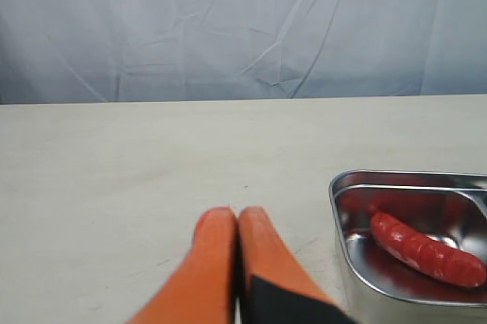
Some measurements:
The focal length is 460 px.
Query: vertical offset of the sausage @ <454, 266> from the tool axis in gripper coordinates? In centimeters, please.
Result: Down by 16.6 cm.
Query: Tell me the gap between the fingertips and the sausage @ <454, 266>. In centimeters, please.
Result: 31.6 cm.
